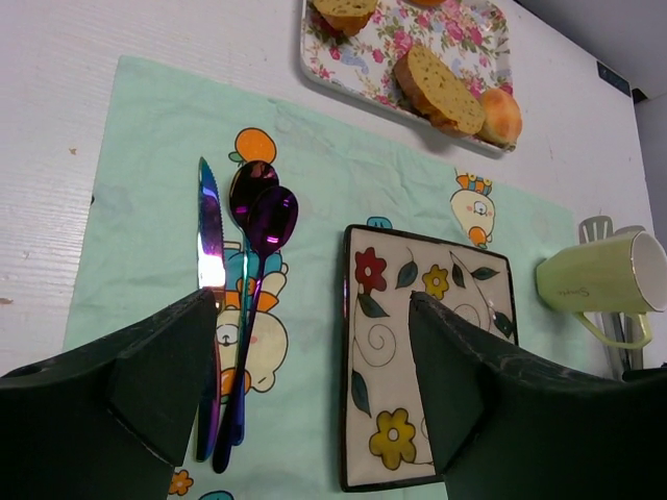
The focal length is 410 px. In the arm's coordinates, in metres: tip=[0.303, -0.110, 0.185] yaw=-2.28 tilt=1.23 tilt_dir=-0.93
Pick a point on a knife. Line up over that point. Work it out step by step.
Knife: at (210, 234)
Going straight down, the gripper lands at: (194, 333)
Gap right in the image ~ 0.004 m
Gap up in the image ~ 0.072 m
Image right, in the arm's axes = (cos(yaw), sin(yaw)) = (cos(-2.28), sin(-2.28)) = (-0.651, -0.759)
Image up, in the arm's axes = (-sin(yaw), cos(yaw)) = (0.759, -0.651)
Move = gap right * image right + gap up * image up = 0.004 * (-0.651, -0.759) + 0.072 * (0.759, -0.651) = (0.052, -0.050) m
Target = tip + move = (0.303, -0.110) + (0.052, -0.050) = (0.355, -0.160) m
Length of the move = sqrt(0.052**2 + (-0.050)**2) = 0.072 m
Lined up to begin with (within 0.02 m)? 0.072 >= 0.02, so no
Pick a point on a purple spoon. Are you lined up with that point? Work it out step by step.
Purple spoon: at (274, 213)
Going straight down, the gripper lands at: (194, 333)
Gap right in the image ~ 0.044 m
Gap up in the image ~ 0.090 m
Image right, in the arm's axes = (cos(yaw), sin(yaw)) = (cos(-2.28), sin(-2.28)) = (-0.651, -0.759)
Image up, in the arm's axes = (-sin(yaw), cos(yaw)) = (0.759, -0.651)
Move = gap right * image right + gap up * image up = 0.044 * (-0.651, -0.759) + 0.090 * (0.759, -0.651) = (0.040, -0.092) m
Target = tip + move = (0.303, -0.110) + (0.040, -0.092) = (0.343, -0.202) m
Length of the move = sqrt(0.040**2 + (-0.092)**2) = 0.100 m
Lined up (within 0.02 m)? 0.100 >= 0.02, so no
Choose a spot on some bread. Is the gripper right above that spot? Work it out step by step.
Bread: at (429, 83)
Going straight down, the gripper lands at: (194, 333)
Gap right in the image ~ 0.196 m
Gap up in the image ~ 0.254 m
Image right, in the arm's axes = (cos(yaw), sin(yaw)) = (cos(-2.28), sin(-2.28)) = (-0.651, -0.759)
Image up, in the arm's axes = (-sin(yaw), cos(yaw)) = (0.759, -0.651)
Move = gap right * image right + gap up * image up = 0.196 * (-0.651, -0.759) + 0.254 * (0.759, -0.651) = (0.065, -0.314) m
Target = tip + move = (0.303, -0.110) + (0.065, -0.314) = (0.368, -0.424) m
Length of the move = sqrt(0.065**2 + (-0.314)**2) = 0.321 m
Lined up (within 0.02 m)? 0.321 >= 0.02, so no
